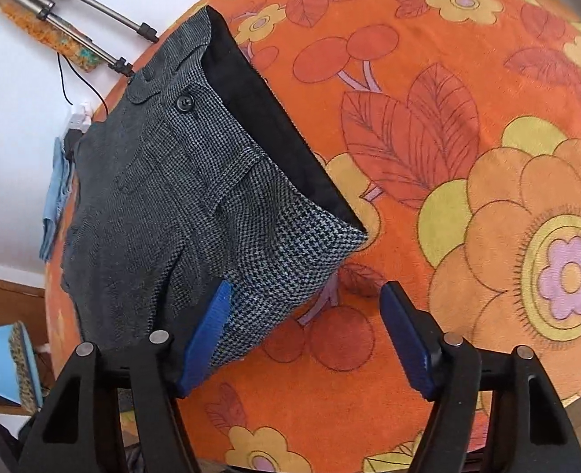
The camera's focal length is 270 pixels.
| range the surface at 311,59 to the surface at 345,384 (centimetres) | 21.7 |
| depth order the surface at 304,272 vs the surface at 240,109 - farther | surface at 240,109 |
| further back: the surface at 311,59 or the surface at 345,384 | surface at 311,59 |
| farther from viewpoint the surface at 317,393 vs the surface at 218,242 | surface at 218,242 |
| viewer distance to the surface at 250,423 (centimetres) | 14.4 |
